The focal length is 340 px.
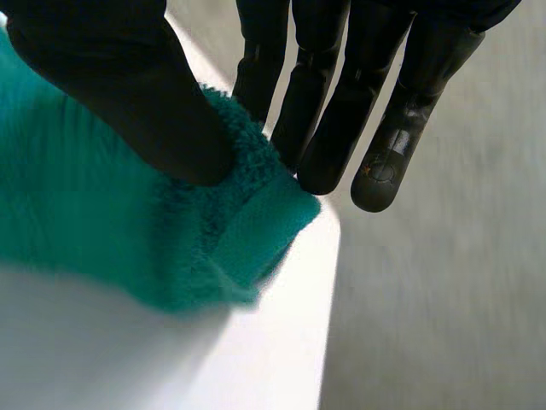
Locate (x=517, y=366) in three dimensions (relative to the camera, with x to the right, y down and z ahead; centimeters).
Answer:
(50.2, 33.2, 67.5)

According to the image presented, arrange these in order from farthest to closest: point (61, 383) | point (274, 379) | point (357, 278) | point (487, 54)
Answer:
point (357, 278) → point (487, 54) → point (274, 379) → point (61, 383)

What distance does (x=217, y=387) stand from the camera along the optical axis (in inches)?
8.49

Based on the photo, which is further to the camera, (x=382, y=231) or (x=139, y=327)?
(x=382, y=231)

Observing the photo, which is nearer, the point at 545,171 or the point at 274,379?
the point at 274,379

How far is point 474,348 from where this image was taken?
0.685m

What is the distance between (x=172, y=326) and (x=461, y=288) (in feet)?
2.045

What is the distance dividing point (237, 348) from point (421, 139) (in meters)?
0.481

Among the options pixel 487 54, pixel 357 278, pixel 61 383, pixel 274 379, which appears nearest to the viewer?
pixel 61 383

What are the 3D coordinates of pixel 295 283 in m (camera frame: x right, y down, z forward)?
(0.028, 0.087, 0.362)

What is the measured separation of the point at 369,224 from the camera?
0.649 metres

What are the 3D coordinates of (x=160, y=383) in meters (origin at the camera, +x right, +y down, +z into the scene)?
(-0.061, 0.101, 0.187)

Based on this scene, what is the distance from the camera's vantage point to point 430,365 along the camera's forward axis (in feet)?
2.371

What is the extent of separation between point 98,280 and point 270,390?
0.152 meters

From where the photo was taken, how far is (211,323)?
23.8cm

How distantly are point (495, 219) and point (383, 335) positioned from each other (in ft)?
1.083

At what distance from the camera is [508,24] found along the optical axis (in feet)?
1.596

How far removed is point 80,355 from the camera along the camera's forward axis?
0.162m

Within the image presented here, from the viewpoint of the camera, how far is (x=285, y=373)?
0.904 ft

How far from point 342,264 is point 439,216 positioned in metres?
0.206

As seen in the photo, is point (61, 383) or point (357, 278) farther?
point (357, 278)

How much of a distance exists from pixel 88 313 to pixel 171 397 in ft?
0.217

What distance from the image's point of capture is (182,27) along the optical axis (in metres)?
0.593
